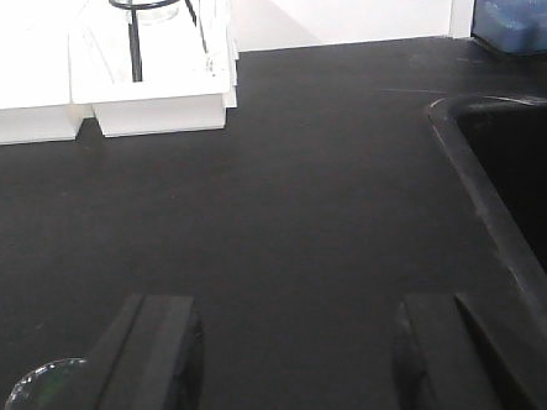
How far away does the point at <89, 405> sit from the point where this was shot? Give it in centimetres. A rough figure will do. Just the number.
9

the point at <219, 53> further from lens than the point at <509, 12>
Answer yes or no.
No

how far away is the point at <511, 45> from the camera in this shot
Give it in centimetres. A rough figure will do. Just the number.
71

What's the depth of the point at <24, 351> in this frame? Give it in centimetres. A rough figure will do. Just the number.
42

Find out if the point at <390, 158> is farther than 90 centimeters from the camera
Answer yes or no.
No

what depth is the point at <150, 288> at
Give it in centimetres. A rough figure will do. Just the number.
46

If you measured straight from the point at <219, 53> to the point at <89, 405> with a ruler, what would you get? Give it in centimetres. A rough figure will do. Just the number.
55

